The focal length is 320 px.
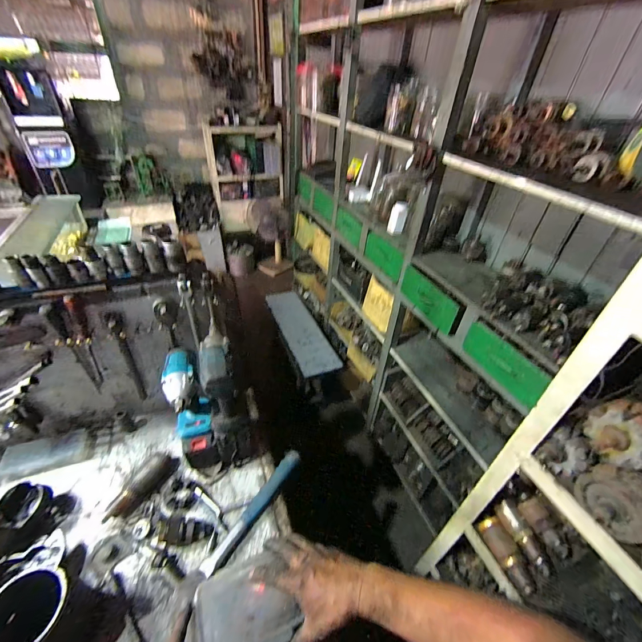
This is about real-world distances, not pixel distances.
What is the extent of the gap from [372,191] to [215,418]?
1303mm

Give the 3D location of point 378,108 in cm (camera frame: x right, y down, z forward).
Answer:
(22.9, -84.5, 126.8)

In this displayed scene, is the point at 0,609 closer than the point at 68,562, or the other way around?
the point at 0,609

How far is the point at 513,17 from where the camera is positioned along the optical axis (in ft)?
2.86

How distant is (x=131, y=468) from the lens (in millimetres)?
749

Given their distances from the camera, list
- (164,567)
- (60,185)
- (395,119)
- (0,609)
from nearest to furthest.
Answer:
1. (0,609)
2. (164,567)
3. (395,119)
4. (60,185)

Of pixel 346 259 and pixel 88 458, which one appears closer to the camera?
pixel 88 458

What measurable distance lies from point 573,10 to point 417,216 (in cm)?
58.1

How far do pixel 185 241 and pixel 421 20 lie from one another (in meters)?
1.45

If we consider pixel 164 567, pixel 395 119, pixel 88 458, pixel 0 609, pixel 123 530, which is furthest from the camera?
pixel 395 119

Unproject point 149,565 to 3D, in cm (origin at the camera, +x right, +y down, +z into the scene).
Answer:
(-32.3, 45.9, 59.9)

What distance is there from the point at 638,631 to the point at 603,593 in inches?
2.54

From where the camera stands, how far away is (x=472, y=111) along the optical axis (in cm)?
103.6

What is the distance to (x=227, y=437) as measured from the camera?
69.6 centimetres

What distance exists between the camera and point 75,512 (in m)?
0.67

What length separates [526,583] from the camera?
65.9 cm

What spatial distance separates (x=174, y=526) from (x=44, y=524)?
256mm

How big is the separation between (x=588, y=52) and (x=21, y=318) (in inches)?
54.50

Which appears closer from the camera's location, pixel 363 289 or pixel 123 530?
pixel 123 530

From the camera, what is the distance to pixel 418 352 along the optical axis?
1389mm

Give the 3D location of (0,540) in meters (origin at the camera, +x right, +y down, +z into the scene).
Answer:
(-0.568, 0.389, 0.565)

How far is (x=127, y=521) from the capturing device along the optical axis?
0.66 meters

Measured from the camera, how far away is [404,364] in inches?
51.93
